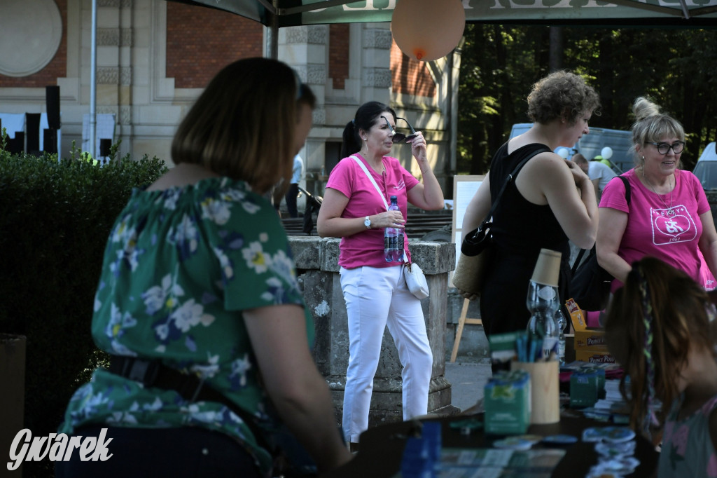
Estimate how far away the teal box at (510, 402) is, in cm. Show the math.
Endpoints: (507, 371), (507, 435)
Real span ≈ 15.4 cm
Span in pixels = 435 - 371 = 64 px
Focal length ≈ 1690 px
Depth = focal length * real span / span in pixels = 1690 * 15.4 / 64 = 406.7 cm
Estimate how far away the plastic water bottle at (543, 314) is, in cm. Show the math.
Endpoints: (541, 284), (544, 358)
Real span ≈ 26.3 cm
Span in pixels = sqrt((544 - 541)^2 + (358 - 284)^2) = 74 px
Depth = focal length * real span / span in pixels = 1690 * 26.3 / 74 = 600.6 cm
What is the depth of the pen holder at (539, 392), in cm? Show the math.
Endpoints: (539, 360), (538, 424)
Real span ≈ 16.1 cm
Span in pixels = sqrt((539 - 538)^2 + (424 - 360)^2) = 64 px
Depth = focal length * real span / span in pixels = 1690 * 16.1 / 64 = 425.1 cm
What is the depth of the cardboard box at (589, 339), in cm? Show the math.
Endpoints: (574, 339), (604, 338)
Real span ≈ 12.3 cm
Span in pixels = sqrt((604 - 574)^2 + (339 - 338)^2) = 30 px
Depth = focal length * real span / span in pixels = 1690 * 12.3 / 30 = 692.9 cm
